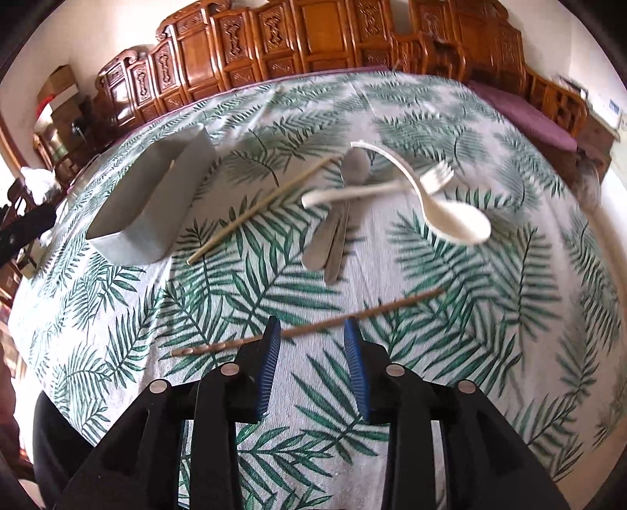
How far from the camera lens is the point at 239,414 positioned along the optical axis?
0.061 metres

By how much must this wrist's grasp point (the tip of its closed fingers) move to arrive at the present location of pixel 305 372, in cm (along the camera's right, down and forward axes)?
(-0.5, 3.1, 1.1)

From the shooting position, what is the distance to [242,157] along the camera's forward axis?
0.956ft

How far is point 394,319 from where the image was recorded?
0.150m

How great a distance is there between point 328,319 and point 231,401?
100 millimetres

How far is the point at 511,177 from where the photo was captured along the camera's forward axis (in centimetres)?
20.6

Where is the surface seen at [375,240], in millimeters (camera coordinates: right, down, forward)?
(50, -20, 186)

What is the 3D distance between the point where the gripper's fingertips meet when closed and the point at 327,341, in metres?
0.025

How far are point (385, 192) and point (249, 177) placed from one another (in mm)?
152

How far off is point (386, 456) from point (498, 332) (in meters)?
0.111

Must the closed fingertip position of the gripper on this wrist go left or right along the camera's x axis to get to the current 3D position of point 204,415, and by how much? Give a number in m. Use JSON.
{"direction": "left", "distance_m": 0.033}

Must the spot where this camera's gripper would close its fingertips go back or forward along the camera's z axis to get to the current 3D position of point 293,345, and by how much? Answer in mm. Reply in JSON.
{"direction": "forward", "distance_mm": 22}

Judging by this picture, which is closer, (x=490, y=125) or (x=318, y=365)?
(x=318, y=365)

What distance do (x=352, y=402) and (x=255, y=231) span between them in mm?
160

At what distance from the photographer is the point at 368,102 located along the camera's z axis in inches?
13.67

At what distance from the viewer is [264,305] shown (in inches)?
6.72

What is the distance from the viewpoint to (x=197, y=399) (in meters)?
0.063

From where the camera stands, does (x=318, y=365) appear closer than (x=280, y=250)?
Yes

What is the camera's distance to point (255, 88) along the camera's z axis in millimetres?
509

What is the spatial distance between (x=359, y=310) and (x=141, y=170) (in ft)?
1.179

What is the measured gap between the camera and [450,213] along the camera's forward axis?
17.9 cm

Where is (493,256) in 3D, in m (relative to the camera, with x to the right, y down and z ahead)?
(0.151, -0.007, 0.160)

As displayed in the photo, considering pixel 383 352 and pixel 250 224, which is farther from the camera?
pixel 250 224

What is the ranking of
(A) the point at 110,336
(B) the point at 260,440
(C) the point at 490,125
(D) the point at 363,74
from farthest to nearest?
1. (D) the point at 363,74
2. (C) the point at 490,125
3. (A) the point at 110,336
4. (B) the point at 260,440

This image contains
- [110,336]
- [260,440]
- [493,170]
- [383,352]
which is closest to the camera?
[383,352]

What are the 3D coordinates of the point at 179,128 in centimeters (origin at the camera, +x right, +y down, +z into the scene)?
(-32.3, -33.4, 45.6)

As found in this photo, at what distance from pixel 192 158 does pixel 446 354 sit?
32.0 cm
